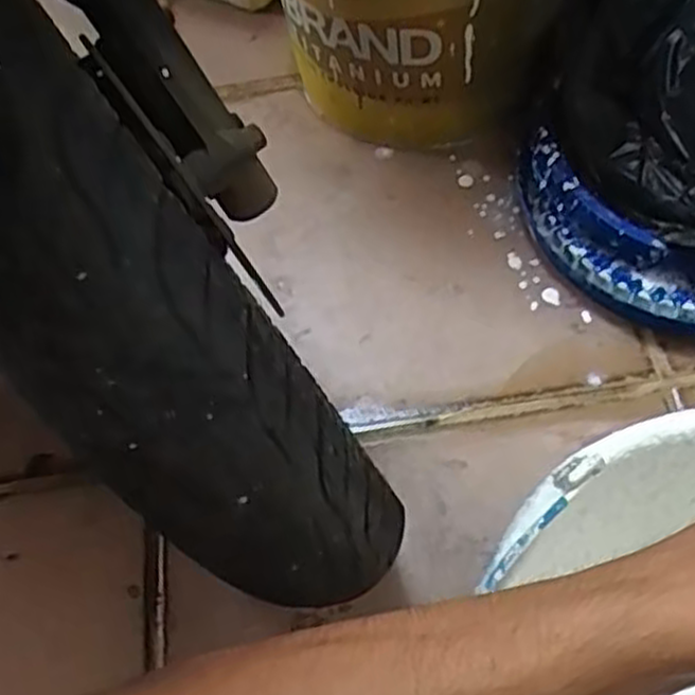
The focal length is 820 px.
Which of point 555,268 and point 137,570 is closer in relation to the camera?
point 137,570

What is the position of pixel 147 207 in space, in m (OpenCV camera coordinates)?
(-0.061, -0.043, 0.253)

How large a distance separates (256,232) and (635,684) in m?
0.569

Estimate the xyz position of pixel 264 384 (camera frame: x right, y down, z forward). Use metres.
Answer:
(-0.027, 0.012, 0.276)

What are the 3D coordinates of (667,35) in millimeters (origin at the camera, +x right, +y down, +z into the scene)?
(278, -270, 688)

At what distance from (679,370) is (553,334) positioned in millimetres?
102

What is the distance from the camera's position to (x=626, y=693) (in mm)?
239

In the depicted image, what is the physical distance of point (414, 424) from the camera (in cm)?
64.2

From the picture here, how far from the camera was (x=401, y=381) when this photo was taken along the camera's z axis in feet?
2.184

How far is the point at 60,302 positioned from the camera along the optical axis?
24.0 centimetres

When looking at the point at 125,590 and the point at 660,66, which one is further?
the point at 660,66

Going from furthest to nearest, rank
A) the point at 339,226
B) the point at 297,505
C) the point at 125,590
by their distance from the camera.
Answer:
the point at 339,226 > the point at 125,590 > the point at 297,505

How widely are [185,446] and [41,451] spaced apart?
1.442 feet

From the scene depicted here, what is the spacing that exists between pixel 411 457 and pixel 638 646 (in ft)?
1.312

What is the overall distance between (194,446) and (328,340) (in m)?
0.422

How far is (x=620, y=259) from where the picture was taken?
663mm

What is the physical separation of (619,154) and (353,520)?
0.494 m

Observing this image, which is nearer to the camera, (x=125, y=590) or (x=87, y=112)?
(x=87, y=112)

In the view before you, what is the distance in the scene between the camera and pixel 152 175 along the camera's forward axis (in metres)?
0.255

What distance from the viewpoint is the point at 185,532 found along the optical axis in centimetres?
29.3

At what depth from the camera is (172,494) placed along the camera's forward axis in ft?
0.919

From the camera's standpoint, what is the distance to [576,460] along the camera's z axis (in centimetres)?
39.4

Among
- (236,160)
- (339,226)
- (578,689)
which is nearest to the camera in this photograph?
(578,689)
